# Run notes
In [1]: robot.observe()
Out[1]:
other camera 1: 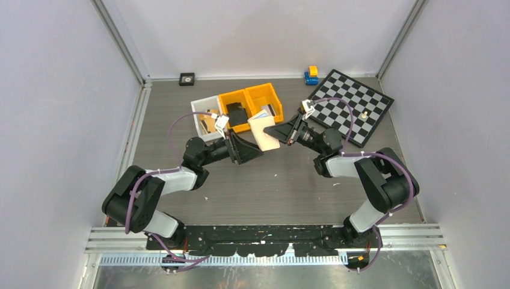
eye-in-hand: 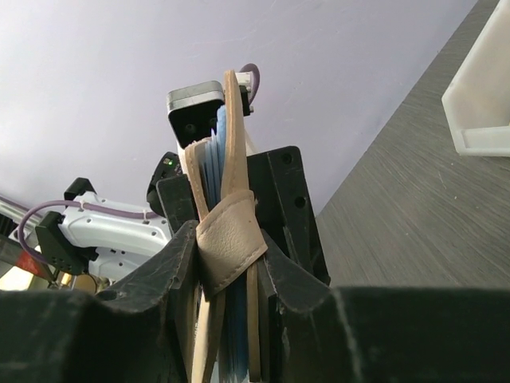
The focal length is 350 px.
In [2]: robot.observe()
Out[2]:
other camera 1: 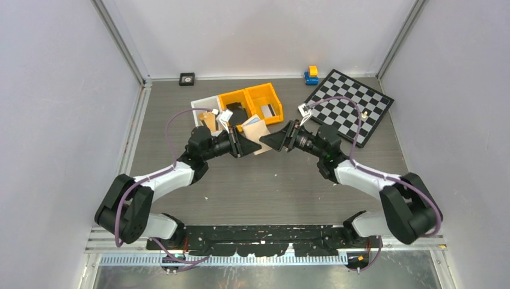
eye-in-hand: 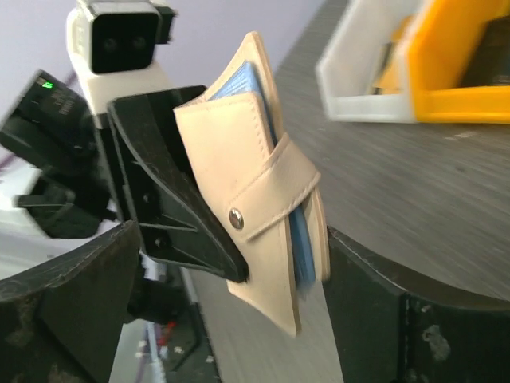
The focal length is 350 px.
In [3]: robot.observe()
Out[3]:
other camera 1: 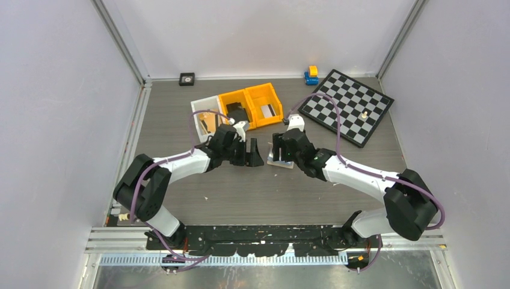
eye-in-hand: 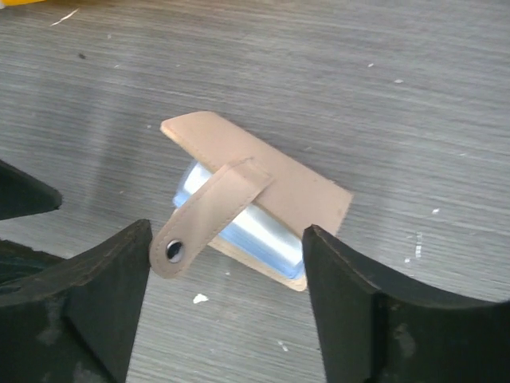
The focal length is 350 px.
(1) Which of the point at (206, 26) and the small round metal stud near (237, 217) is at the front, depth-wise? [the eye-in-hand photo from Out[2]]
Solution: The small round metal stud near (237, 217)
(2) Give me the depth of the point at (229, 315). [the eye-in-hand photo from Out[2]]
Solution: 0.454 m
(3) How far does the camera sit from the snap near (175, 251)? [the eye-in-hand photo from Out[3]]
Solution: 0.135 m
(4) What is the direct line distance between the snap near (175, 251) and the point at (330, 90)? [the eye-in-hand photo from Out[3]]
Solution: 0.167 m
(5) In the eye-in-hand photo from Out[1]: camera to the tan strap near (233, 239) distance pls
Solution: 0.112 m
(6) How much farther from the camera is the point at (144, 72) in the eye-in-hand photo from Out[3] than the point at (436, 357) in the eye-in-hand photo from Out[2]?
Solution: 0.189 m
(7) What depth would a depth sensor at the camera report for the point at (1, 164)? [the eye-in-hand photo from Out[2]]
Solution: 0.329 m
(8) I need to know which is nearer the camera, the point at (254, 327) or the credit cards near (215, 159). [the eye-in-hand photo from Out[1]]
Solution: The point at (254, 327)
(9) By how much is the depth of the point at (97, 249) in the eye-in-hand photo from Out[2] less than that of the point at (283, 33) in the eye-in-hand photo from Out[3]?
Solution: 0.143 m
